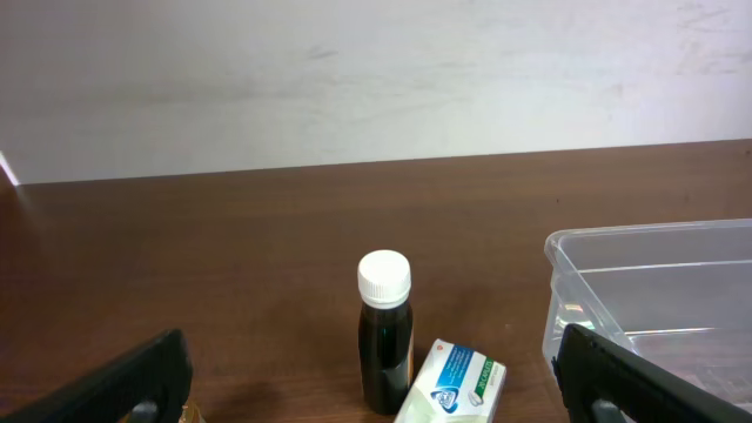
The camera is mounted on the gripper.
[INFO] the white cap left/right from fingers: Right: 0.5 cm.
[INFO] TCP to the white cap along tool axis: 10.9 cm.
